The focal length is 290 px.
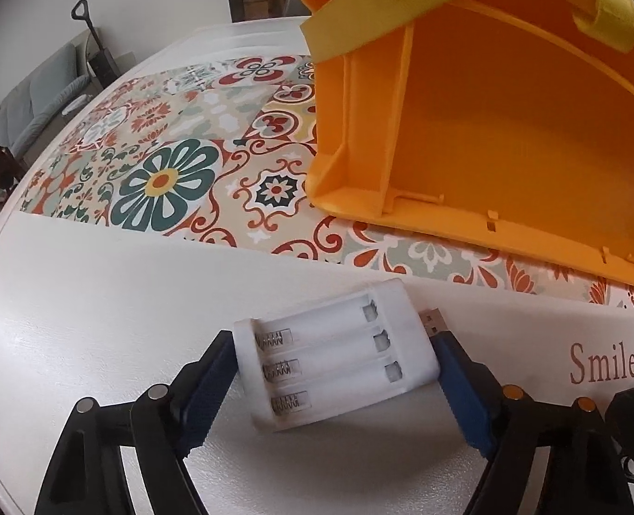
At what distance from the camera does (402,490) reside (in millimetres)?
84

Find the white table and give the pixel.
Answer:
[83, 295]

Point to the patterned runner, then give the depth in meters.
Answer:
(161,176), 0.186 meters

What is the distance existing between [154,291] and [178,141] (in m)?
0.140

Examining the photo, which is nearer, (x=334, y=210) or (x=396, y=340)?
(x=396, y=340)

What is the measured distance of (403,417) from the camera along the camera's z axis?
0.102m

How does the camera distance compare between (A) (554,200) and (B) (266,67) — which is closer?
(A) (554,200)

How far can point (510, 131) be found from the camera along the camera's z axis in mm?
87

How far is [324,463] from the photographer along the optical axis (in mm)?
94

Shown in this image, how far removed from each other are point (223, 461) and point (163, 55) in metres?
0.633

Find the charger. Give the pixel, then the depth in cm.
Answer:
(338, 362), 10.6 cm

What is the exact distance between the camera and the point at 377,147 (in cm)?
11.6

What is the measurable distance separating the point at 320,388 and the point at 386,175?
8.8 centimetres

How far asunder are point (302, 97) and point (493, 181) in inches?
7.44

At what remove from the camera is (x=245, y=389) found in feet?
0.322

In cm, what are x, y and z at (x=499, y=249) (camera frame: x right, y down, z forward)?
(9.4, -0.4, 12.6)

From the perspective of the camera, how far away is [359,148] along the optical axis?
12.0 centimetres

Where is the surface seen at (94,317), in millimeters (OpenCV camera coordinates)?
(-134, 35, 130)

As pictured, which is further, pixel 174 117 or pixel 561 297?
pixel 174 117

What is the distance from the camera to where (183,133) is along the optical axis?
0.708ft
